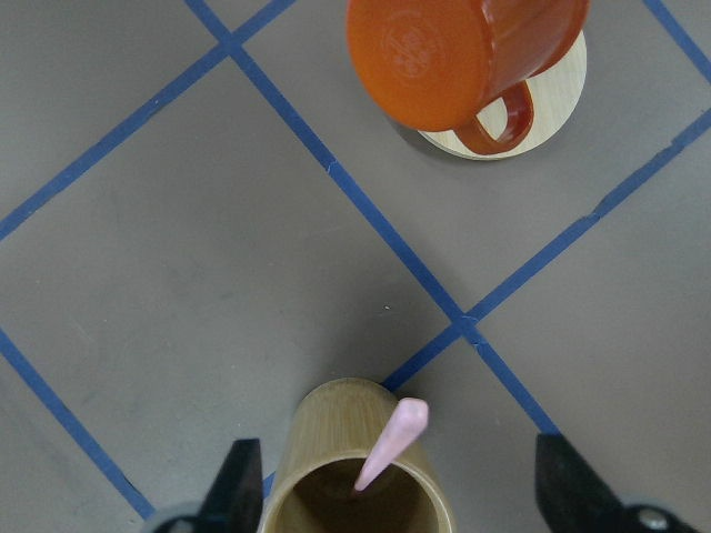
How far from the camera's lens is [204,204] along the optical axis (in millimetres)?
334

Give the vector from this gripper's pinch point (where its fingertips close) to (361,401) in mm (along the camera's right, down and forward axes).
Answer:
(-10, 16, 123)

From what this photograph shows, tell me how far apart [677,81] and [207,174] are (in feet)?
1.04

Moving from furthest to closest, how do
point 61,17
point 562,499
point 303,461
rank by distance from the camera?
point 61,17 > point 303,461 > point 562,499

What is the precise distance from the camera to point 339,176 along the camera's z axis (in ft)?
1.11

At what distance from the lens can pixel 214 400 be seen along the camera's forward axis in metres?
0.34

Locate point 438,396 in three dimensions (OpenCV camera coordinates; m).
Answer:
(0.053, 0.086, 0.341)

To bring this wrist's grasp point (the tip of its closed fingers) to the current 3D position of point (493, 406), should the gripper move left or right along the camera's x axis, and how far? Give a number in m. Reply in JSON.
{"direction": "right", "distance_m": 0.078}

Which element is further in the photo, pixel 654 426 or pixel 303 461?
pixel 654 426

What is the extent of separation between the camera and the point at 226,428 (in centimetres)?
33.7

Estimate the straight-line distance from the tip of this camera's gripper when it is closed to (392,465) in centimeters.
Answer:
17.4

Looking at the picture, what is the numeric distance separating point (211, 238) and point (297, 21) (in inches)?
5.95

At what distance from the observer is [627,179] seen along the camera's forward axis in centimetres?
34.4

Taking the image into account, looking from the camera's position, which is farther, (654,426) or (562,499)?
(654,426)

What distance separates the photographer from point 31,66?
32.9 cm

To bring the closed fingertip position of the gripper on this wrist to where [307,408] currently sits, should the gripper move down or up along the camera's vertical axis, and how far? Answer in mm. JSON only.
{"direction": "down", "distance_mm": 25}

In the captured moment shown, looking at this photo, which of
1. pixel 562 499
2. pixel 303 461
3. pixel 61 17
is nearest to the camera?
pixel 562 499

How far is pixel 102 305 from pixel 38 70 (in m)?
0.16

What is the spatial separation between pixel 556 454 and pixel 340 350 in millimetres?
214

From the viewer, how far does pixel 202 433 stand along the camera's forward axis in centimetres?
33.6

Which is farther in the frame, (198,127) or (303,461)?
(198,127)

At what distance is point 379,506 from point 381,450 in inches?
6.63

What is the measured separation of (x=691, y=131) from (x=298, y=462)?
12.94 inches

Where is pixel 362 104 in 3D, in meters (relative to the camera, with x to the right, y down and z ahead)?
(0.003, -0.106, 0.337)

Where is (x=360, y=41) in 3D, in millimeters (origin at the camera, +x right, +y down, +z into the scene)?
(1, -87, 200)

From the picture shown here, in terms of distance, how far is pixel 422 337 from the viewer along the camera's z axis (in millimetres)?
340

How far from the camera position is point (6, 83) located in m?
0.33
